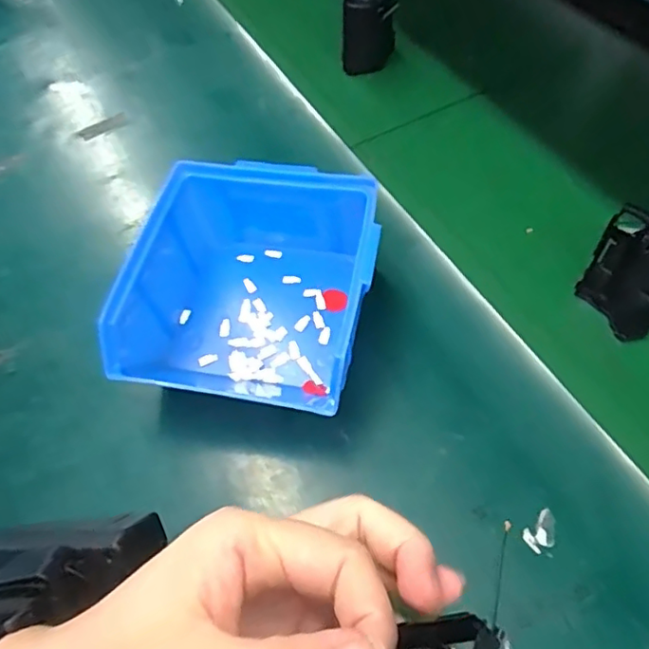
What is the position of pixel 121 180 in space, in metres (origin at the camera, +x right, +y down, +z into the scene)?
(-0.151, -0.107, 0.430)

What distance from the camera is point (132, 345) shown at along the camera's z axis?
1.117 feet

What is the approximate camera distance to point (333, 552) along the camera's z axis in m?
0.178

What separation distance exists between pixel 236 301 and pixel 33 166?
0.223 meters

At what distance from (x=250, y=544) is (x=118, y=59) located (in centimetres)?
48.2

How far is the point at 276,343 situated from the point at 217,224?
90mm

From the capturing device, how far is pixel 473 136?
43.5 cm

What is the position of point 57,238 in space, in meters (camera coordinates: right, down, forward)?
(-0.185, -0.059, 0.398)

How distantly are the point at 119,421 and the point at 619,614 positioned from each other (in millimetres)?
263

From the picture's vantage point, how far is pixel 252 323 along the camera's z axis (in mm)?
343

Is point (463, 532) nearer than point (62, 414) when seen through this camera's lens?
Yes

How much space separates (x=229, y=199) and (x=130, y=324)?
0.317 feet

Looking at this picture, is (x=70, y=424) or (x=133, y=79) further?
(x=133, y=79)

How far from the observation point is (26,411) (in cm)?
32.9

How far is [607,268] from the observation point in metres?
0.338

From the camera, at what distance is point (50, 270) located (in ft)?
1.253

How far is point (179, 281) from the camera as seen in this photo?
1.193 ft

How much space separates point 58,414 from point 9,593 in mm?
136

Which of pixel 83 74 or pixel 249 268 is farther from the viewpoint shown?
pixel 83 74

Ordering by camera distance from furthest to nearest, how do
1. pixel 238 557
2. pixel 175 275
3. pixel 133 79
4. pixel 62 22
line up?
pixel 62 22
pixel 133 79
pixel 175 275
pixel 238 557

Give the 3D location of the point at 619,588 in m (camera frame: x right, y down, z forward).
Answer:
(0.131, 0.117, 0.255)

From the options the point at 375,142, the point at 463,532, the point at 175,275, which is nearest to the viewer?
the point at 463,532

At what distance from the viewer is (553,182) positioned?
1.290 ft
